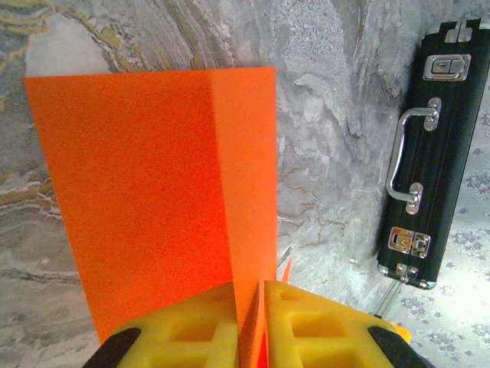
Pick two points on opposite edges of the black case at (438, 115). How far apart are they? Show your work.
Physical size ≈ 29.2 cm
Edge pixels: (398, 280), (462, 20)
Size in pixels = √((462 − 398)² + (280 − 20)²) = 268 px
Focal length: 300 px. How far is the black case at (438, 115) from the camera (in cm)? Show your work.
Distance = focal length × physical size ÷ size in pixels = 300 × 29.2 ÷ 268 = 32.7 cm
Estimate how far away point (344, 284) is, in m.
0.303
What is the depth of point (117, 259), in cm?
9.3
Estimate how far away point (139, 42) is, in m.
0.087
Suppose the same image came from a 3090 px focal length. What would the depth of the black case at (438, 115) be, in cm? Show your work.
Distance = focal length × physical size ÷ size in pixels = 3090 × 29.2 ÷ 268 = 336.7 cm
